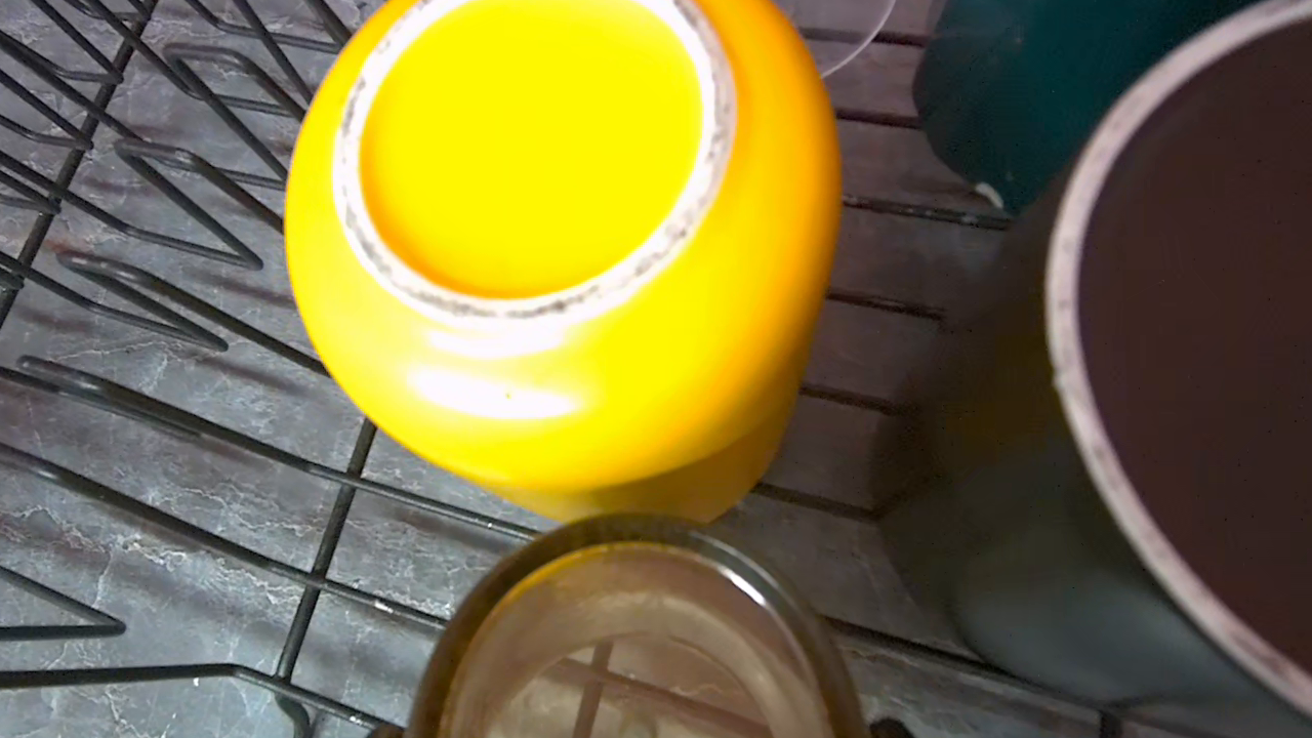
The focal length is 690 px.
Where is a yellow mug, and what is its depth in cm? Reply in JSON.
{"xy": [563, 185], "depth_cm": 8.6}
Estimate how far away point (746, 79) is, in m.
0.09
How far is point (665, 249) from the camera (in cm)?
8.0
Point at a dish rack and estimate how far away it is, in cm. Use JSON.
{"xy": [64, 578], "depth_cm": 22.4}
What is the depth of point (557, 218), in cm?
8.5
